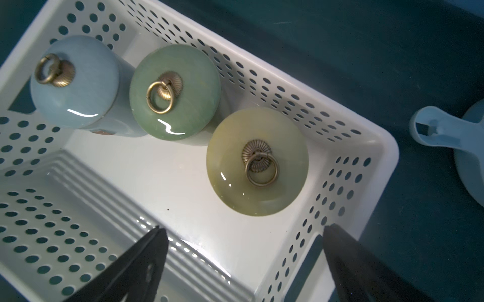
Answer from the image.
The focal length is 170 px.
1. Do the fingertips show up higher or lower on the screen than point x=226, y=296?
higher
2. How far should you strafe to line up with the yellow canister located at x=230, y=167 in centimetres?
0.9 centimeters to the left
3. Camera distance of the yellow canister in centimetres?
about 12.9 centimeters
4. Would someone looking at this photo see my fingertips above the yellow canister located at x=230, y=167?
no
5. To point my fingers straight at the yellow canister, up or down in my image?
up
